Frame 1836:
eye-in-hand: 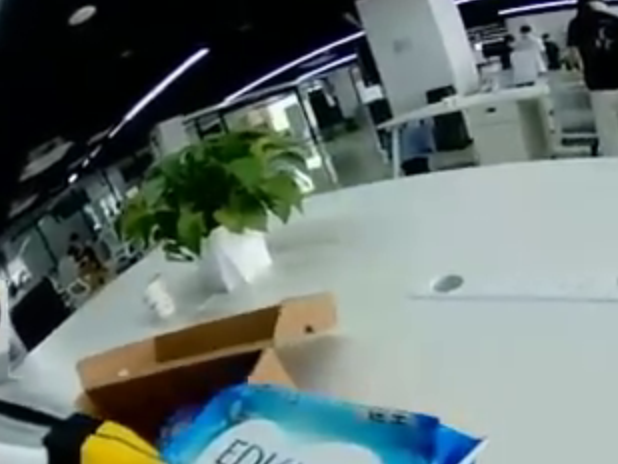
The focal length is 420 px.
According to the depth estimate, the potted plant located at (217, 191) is 0.74m from the camera.
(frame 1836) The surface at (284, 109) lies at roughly 6.68m from the camera.
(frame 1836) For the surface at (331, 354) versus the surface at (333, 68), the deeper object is the surface at (333, 68).
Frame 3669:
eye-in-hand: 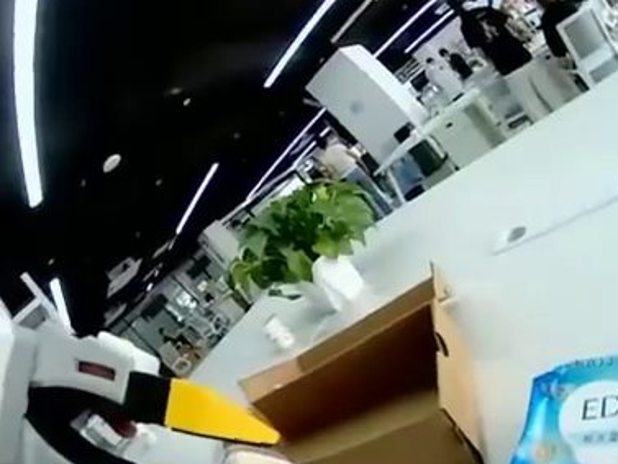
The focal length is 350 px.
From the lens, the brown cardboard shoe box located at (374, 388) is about 0.38m away.
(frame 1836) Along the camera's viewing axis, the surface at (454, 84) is 4.96m out.
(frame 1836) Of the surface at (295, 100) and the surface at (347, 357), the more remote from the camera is the surface at (295, 100).
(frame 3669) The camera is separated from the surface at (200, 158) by 4.76m.
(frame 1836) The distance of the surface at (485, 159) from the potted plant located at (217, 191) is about 2.78m.
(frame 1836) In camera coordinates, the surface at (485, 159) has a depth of 3.04m.
